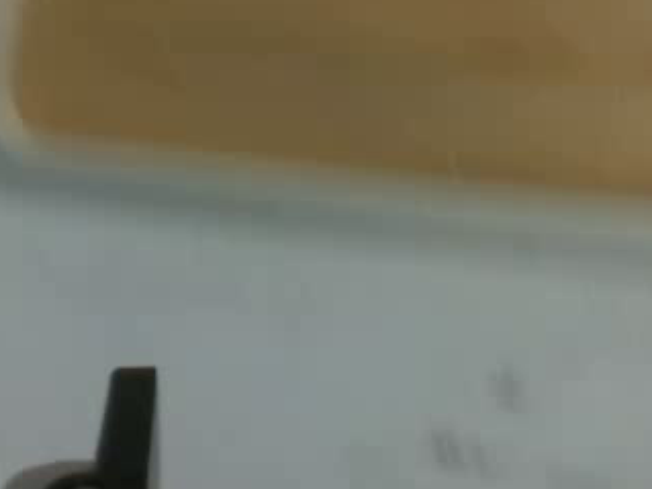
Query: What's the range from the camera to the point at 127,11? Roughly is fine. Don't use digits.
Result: Three hundred fifty-two millimetres
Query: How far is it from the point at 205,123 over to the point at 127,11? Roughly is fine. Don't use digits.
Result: Forty-one millimetres
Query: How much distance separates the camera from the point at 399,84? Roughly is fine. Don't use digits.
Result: Three hundred forty-two millimetres
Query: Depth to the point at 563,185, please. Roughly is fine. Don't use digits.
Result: Three hundred thirty-six millimetres
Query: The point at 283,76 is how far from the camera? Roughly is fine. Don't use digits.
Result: Three hundred forty-seven millimetres
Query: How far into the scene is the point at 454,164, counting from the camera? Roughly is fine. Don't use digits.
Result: Three hundred thirty-nine millimetres
